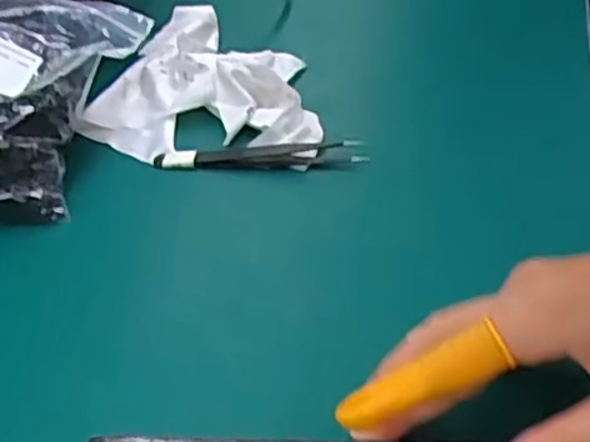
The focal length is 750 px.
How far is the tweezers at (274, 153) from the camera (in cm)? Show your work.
Edges: (153, 164), (362, 152)
True size across the line of sight ≈ 12.2 cm
Size in pixels = √((362 - 153)² + (164 - 152)²) = 209 px
Depth = focal length × true size / size in pixels = 750 × 12.2 / 209 = 43.8 cm
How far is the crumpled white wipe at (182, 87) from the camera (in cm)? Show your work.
Edges: (76, 127), (301, 98)
True size across the line of sight ≈ 14.9 cm
Size in pixels = √((301 - 76)² + (127 - 98)²) = 227 px
Depth = focal length × true size / size in pixels = 750 × 14.9 / 227 = 49.2 cm
